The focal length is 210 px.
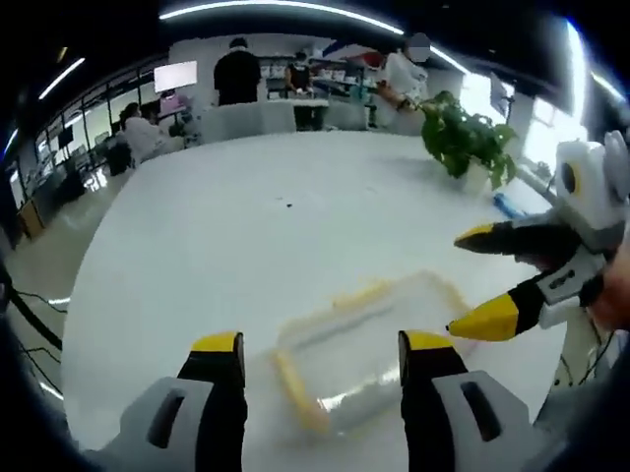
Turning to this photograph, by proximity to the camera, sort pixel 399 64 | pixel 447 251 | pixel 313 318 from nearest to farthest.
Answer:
1. pixel 313 318
2. pixel 447 251
3. pixel 399 64

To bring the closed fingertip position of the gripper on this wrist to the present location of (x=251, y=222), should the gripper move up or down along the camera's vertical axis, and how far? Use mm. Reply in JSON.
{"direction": "up", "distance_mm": 74}

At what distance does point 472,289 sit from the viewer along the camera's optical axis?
273 mm

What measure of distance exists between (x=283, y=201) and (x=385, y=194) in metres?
0.243

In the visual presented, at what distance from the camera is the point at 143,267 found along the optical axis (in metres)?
0.248

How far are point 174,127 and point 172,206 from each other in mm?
3168

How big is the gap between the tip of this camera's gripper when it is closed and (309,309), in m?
0.124

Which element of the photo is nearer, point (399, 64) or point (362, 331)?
point (362, 331)

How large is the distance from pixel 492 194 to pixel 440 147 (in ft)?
1.143

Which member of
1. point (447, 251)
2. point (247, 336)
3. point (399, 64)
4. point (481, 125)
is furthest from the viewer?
point (399, 64)

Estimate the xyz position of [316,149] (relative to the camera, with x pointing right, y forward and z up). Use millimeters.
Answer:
(-17, 696, 305)

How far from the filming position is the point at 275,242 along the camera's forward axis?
0.324 metres

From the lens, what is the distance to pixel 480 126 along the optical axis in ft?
1.417

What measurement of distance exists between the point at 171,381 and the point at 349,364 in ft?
0.609

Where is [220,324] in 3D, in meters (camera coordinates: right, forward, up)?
(-0.119, 0.209, -0.104)

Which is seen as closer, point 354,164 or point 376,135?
point 354,164

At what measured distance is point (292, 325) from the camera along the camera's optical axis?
222 millimetres

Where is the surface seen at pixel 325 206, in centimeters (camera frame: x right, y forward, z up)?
(0.8, 41.7, 6.0)

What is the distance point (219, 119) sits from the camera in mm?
721

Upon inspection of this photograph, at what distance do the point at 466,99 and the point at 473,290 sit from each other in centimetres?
578.6

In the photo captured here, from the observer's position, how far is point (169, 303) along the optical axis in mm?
215

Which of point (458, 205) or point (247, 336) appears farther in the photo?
point (458, 205)

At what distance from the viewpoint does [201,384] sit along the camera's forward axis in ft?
0.168

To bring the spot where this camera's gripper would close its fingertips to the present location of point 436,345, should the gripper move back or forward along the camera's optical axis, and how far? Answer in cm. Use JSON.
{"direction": "back", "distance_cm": 4.5}

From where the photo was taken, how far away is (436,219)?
0.419 metres

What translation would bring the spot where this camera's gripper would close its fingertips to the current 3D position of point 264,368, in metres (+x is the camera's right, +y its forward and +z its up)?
(-0.056, 0.053, -0.085)

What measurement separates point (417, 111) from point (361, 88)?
3356mm
